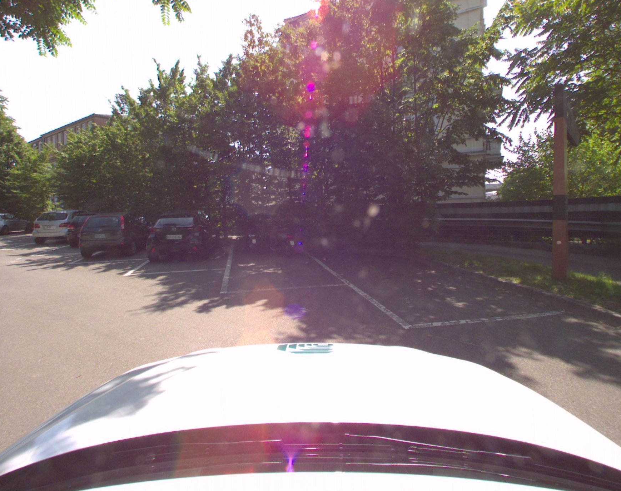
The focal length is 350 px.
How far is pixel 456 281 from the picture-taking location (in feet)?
22.5

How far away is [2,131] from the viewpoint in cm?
2981

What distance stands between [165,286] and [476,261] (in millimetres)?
6555

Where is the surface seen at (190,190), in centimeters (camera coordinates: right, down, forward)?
(-520, -234, 1465)

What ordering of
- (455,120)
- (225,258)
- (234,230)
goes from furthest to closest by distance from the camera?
(234,230) > (225,258) > (455,120)

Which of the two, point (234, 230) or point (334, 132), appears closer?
point (334, 132)

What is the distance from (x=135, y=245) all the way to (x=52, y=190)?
15741mm

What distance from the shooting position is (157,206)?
16204 millimetres

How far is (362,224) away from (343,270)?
121 inches

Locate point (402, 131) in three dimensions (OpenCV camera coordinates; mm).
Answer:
(2554, -3152, 9504)

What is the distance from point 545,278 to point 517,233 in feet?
23.4

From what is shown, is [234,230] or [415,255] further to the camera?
[234,230]

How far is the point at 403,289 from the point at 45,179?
24978 millimetres

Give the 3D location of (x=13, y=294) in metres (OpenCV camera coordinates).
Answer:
(-5.85, 0.93, 6.75)

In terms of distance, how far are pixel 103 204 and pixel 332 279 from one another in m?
17.8

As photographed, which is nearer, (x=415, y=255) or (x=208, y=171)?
(x=415, y=255)

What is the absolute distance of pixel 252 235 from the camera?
11092 mm

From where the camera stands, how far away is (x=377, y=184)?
949cm

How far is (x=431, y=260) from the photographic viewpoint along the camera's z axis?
8.61m

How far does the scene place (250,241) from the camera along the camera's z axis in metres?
11.3

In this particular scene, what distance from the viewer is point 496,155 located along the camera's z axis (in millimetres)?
18141

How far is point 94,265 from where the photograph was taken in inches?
395

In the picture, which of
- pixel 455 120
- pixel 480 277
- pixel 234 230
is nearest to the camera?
pixel 480 277
